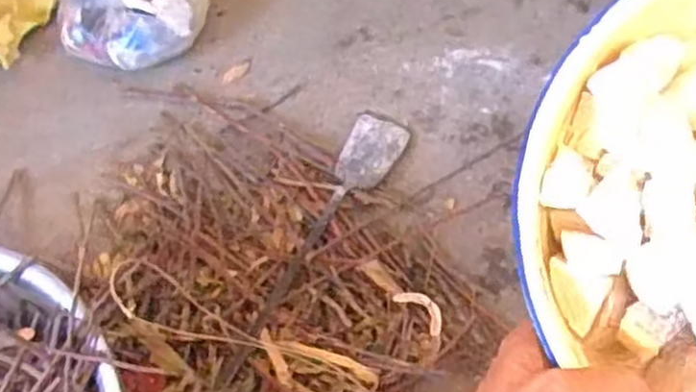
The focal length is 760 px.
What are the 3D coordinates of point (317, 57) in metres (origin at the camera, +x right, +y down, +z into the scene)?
(-0.041, -0.172, 0.962)

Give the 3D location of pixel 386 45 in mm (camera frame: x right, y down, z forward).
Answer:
(46, -187, 968)

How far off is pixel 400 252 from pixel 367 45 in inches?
11.18

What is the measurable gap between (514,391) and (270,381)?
477 millimetres

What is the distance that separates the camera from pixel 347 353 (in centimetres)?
75.9

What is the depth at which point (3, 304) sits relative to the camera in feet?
2.353

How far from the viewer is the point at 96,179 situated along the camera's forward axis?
2.978ft

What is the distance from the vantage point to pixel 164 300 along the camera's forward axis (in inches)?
31.19

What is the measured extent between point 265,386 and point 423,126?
36.7 centimetres

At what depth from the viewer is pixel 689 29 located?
1.205 feet

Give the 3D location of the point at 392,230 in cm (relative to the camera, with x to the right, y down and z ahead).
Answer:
(4.7, 3.9, 84.8)

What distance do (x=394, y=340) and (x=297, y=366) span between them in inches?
4.08

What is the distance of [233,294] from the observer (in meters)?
0.797

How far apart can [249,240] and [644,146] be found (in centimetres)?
55.5

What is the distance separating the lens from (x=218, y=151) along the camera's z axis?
91.3 cm

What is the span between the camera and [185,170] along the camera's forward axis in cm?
90.0

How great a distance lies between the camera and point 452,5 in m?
0.994

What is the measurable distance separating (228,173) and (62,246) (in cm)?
21.3
